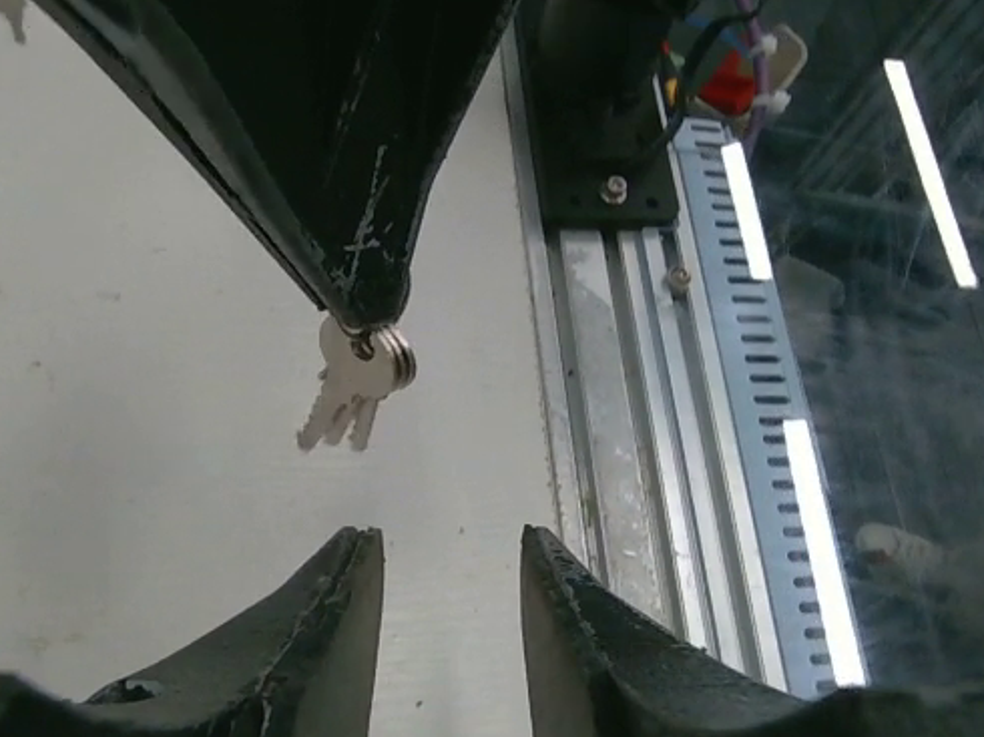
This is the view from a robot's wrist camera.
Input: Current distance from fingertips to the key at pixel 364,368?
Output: 4.2 cm
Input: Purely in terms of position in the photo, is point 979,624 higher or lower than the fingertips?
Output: lower
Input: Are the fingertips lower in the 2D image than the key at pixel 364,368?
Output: yes
